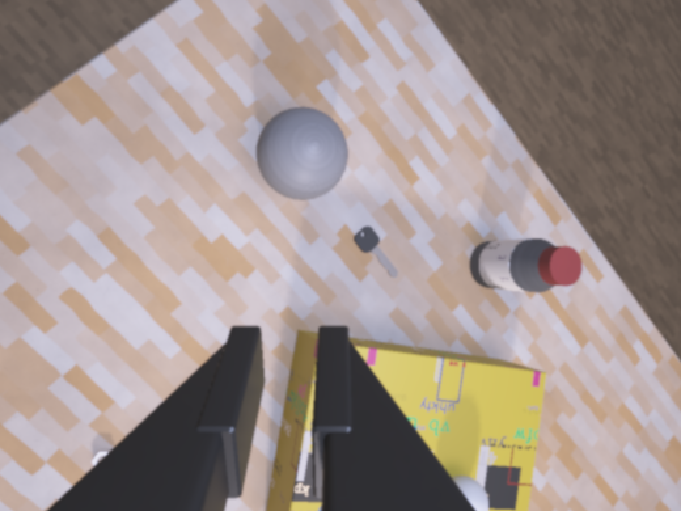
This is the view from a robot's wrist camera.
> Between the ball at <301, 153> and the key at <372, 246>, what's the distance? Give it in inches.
Approx. 4.7 in
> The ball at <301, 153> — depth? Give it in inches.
Approx. 13.9 in
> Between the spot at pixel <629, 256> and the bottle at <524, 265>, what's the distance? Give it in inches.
Approx. 60.2 in
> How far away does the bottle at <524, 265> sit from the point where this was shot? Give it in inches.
Approx. 16.0 in
